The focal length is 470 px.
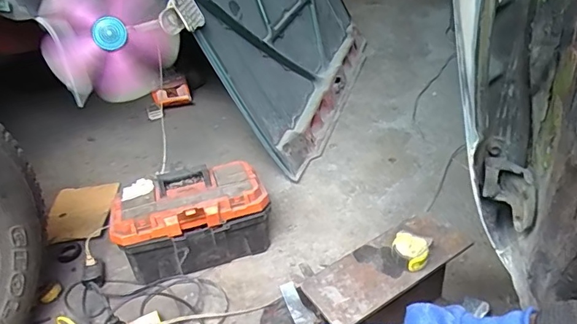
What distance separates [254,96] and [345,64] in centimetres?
82.1

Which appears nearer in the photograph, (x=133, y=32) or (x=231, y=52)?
(x=133, y=32)

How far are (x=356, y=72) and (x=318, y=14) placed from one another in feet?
1.086

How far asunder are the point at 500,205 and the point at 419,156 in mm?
1014

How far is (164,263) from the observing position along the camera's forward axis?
4.025 feet

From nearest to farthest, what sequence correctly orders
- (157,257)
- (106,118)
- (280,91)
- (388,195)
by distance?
(157,257) → (388,195) → (280,91) → (106,118)

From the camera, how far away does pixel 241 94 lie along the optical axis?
1.517 m

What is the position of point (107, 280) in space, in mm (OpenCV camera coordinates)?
(-485, 319, 1272)

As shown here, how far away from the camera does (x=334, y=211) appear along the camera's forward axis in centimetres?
145.8

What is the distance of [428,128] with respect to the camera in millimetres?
1820

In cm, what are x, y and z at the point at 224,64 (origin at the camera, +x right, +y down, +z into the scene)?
(-19.8, -30.3, 147.6)

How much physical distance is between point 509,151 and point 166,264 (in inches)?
36.18

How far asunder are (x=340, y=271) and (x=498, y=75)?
49.2cm

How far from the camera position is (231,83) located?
4.796ft

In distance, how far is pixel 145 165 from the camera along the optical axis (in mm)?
1763

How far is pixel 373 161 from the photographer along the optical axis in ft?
5.333

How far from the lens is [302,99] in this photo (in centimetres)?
183.7

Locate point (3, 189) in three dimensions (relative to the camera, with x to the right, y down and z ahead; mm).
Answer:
(-577, 57, 960)

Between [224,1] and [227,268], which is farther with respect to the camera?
[224,1]

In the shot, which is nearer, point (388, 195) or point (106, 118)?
point (388, 195)

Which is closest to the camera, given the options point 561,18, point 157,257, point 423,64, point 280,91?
point 561,18

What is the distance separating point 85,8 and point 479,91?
1034 mm

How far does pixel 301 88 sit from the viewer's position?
1861 millimetres
